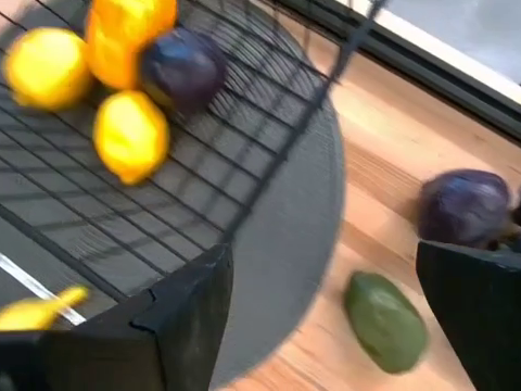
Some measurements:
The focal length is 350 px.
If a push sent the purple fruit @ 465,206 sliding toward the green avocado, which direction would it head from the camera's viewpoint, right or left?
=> left
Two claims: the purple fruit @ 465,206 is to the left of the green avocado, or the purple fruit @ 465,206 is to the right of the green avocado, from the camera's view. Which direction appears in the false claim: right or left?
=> left
